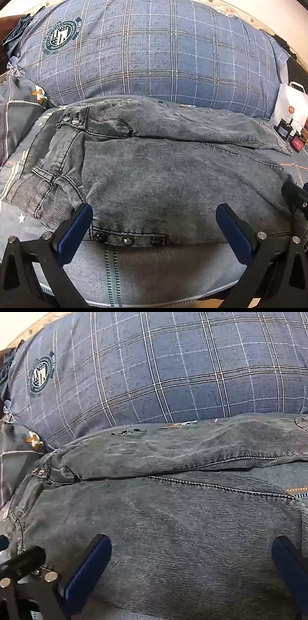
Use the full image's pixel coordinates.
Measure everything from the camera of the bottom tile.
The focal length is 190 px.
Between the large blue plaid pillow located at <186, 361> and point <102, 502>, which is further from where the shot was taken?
The large blue plaid pillow located at <186, 361>
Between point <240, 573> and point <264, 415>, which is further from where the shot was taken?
Point <264, 415>
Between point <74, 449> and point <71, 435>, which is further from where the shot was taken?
Point <71, 435>
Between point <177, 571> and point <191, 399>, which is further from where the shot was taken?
Point <191, 399>
